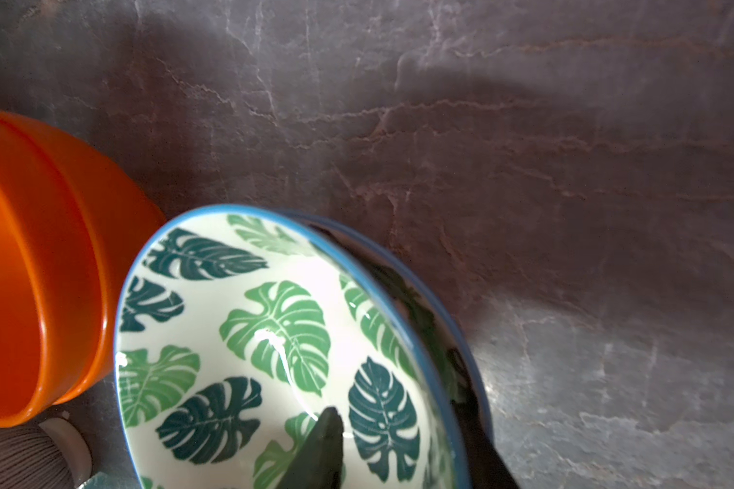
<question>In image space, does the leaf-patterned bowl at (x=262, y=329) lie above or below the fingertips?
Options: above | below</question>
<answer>above</answer>
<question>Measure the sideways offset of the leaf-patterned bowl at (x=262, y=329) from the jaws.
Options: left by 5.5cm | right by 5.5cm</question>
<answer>left by 5.5cm</answer>
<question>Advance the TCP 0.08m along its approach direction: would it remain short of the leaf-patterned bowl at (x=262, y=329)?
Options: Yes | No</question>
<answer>No</answer>
